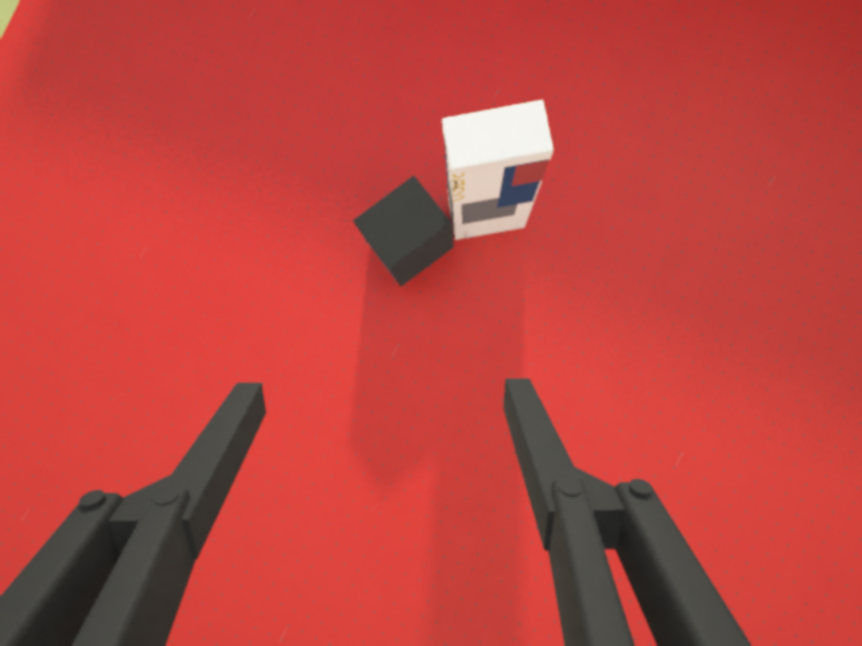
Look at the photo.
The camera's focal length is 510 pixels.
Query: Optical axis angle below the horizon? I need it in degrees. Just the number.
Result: 82
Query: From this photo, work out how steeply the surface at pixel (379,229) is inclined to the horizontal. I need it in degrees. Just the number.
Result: 0
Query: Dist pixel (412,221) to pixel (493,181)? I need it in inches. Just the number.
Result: 3
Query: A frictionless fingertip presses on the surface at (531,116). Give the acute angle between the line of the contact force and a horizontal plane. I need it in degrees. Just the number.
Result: 90
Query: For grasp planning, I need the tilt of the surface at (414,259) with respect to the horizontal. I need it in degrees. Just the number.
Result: 89
